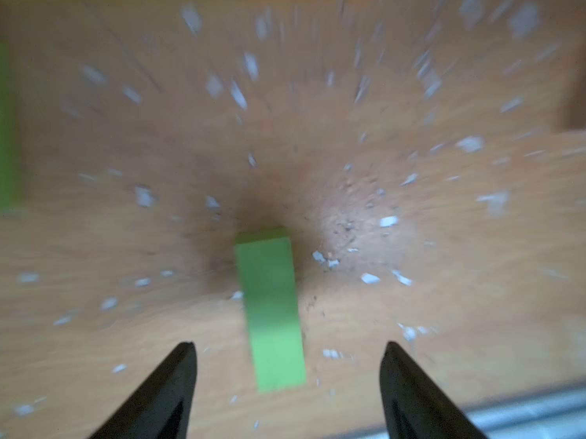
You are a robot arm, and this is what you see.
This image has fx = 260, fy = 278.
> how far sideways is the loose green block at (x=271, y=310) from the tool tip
left 0.5 centimeters
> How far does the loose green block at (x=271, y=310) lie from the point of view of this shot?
11.8 centimeters
